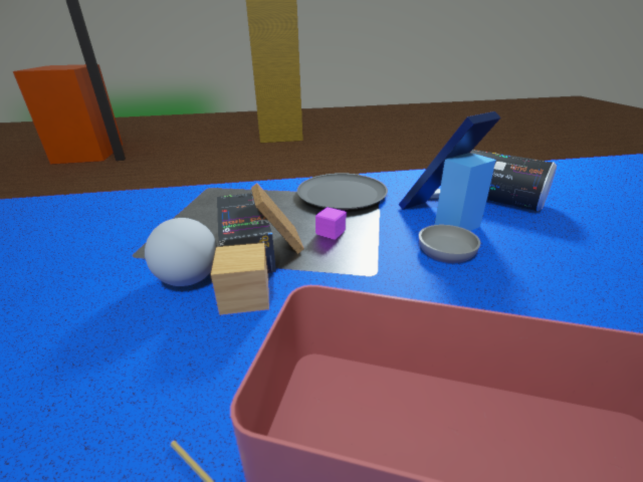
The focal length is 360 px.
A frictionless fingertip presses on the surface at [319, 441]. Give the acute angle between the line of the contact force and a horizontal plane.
90°

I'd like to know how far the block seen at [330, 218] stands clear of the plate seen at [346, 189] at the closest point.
4 cm

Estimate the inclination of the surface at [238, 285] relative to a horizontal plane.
90°

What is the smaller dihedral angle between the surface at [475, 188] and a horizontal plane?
90°

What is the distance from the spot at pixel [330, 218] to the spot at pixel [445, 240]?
14 cm

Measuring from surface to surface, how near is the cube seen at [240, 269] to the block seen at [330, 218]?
10 cm

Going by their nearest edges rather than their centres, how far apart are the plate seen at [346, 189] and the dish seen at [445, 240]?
10 cm

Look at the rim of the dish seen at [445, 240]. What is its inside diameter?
6 cm

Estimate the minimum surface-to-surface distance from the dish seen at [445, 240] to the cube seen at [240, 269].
17 cm

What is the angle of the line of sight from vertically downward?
60°

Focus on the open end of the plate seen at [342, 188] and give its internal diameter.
13 cm

